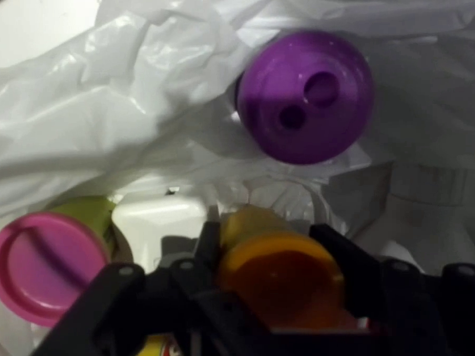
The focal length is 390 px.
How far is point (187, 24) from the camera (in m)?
0.126
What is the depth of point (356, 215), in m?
0.189
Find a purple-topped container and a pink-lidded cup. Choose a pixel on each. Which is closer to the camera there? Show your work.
Purple-topped container: pixel (305, 96), depth: about 12.8 cm
Pink-lidded cup: pixel (48, 266), depth: about 15.7 cm
Comparison: 12.8 < 15.7
Answer: purple-topped container
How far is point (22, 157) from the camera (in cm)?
12.9
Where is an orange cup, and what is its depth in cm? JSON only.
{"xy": [278, 283], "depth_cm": 13.1}
